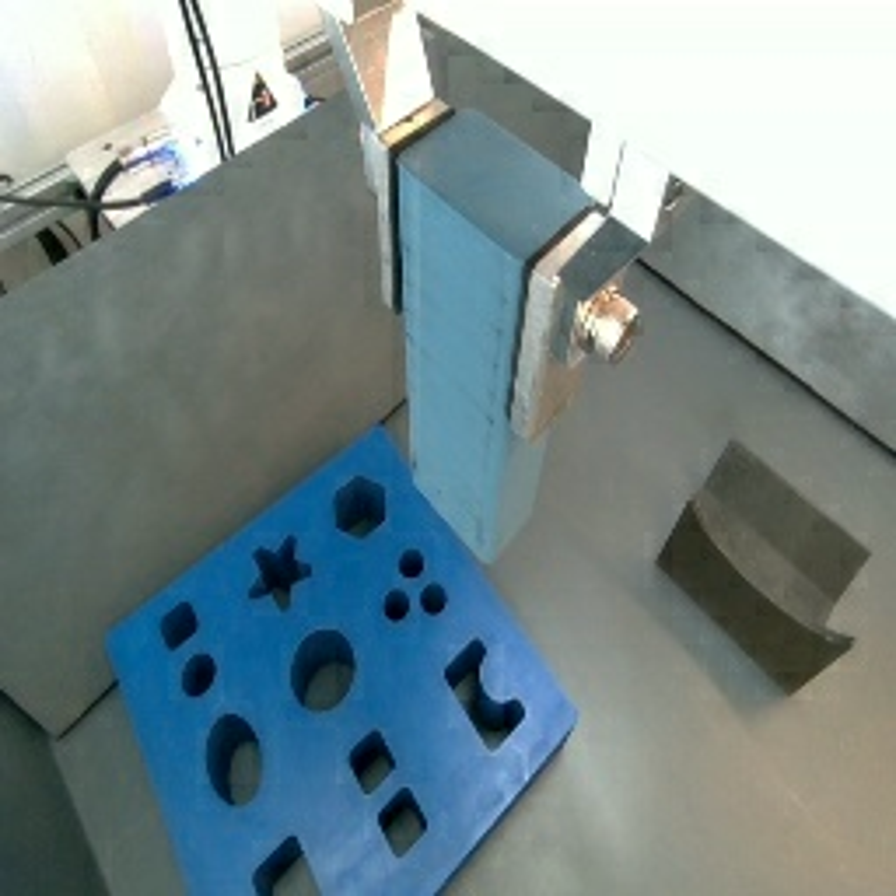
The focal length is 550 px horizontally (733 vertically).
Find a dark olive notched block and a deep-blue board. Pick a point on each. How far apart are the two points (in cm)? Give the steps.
Dark olive notched block: pixel (771, 561), depth ≈ 45.3 cm
Deep-blue board: pixel (334, 666), depth ≈ 41.1 cm
Difference in the image plane ≈ 36.0 cm
Depth difference = 45.3 − 41.1 = 4.2 cm
Distance = √(difference in the image plane² + depth difference²) = √(36.0² + 4.2²) = 36.2 cm
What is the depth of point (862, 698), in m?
0.409
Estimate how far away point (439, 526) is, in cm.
41.2
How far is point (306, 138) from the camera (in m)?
0.460
